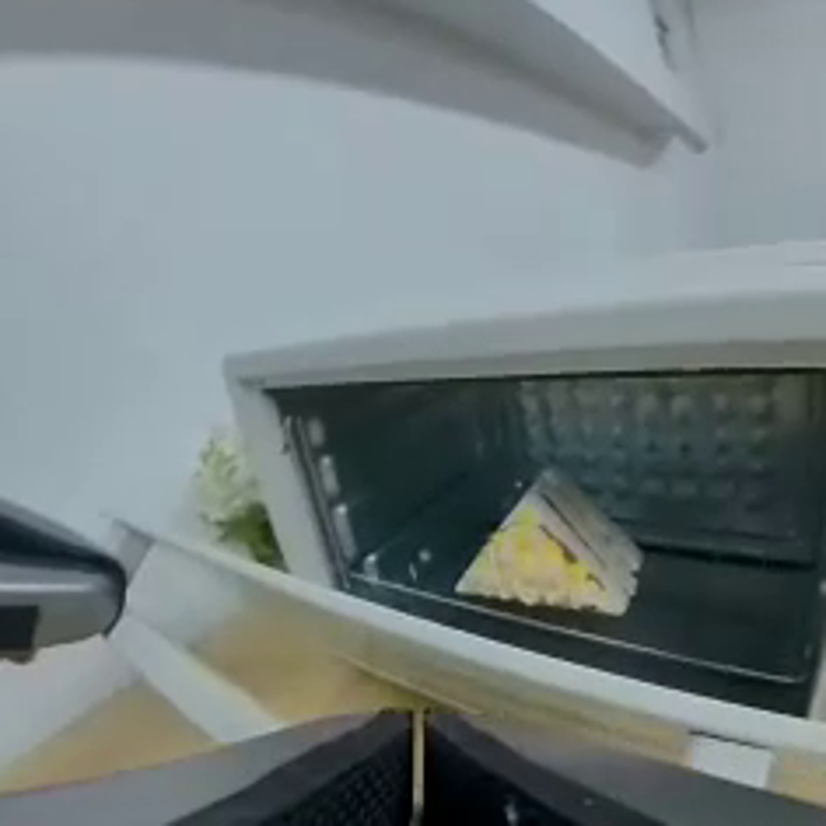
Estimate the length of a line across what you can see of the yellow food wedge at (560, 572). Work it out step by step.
Physical span: about 8.5 cm
Endpoints: (497, 525), (617, 615)
Apparent span = sqrt((617 - 497)^2 + (615 - 525)^2) = 150 px
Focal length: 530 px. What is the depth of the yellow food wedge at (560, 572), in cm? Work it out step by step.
Distance = focal length * physical span / apparent span = 530 * 8.5 / 150 = 30.0 cm
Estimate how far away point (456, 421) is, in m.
0.503
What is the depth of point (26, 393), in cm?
38.9
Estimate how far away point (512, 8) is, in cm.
74.2
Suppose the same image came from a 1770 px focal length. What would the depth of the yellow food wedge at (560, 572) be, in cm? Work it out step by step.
Distance = focal length * physical span / apparent span = 1770 * 8.5 / 150 = 100.3 cm
